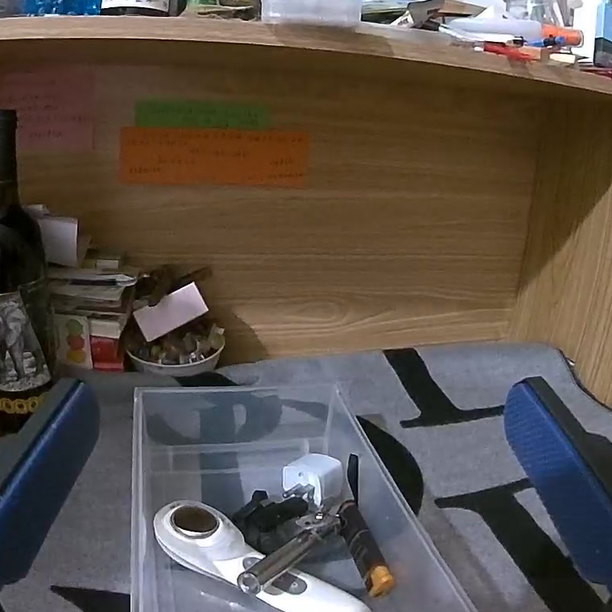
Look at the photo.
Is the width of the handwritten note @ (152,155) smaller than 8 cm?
yes

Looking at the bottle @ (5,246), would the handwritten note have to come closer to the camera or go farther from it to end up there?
closer

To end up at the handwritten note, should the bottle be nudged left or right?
right

